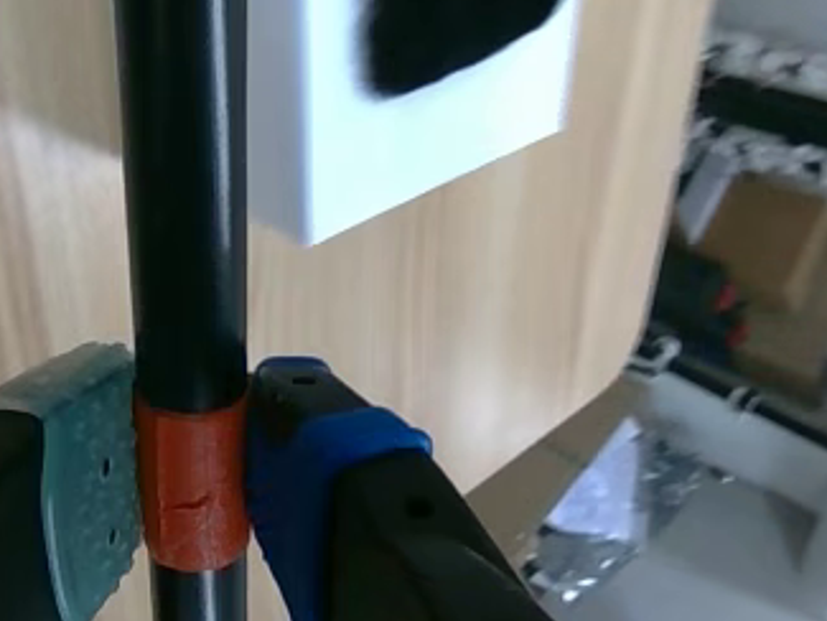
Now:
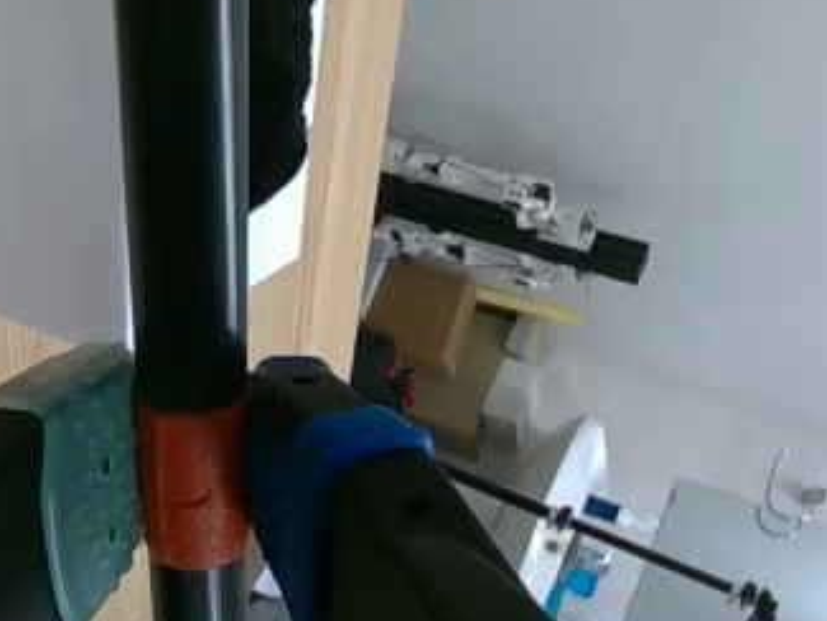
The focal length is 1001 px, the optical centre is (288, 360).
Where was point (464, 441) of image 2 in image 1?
[805, 386]
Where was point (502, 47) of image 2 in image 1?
out of view
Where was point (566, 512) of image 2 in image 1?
out of view
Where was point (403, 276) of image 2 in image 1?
[745, 196]
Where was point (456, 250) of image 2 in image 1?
[814, 167]
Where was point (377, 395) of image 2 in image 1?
[704, 327]
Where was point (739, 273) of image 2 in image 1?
out of view
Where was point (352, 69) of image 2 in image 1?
out of view
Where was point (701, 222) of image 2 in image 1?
out of view
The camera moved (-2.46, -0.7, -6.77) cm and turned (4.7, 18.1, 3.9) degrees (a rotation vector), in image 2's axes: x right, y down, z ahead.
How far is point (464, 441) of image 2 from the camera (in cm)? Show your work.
In image 1: (805, 386)
Lens distortion: small
Corrected for the turn = (805, 386) rotated by (-4.7, -18.1, -3.9) degrees = (455, 441)
Parallax in x = 455 - 464 = -9 px, too small to triangulate
Depth ~ 256.7 cm
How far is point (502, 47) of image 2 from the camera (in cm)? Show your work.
In image 1: out of view, so can't triangulate
Depth ~ 174.1 cm
